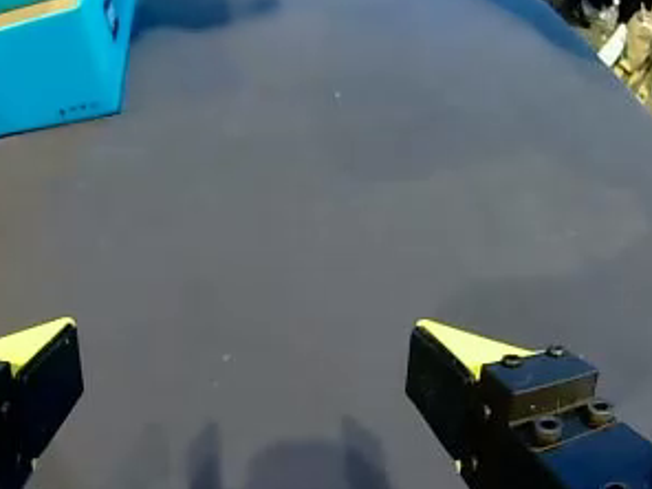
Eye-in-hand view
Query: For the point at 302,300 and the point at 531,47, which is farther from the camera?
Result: point at 531,47
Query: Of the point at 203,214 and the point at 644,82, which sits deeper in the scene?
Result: point at 644,82
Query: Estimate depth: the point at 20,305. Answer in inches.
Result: 13.3
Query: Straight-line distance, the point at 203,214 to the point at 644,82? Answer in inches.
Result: 87.9
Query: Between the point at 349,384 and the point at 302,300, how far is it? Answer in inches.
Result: 3.0
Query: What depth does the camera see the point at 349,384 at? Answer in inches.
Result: 12.7
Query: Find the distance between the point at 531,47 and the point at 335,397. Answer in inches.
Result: 19.9
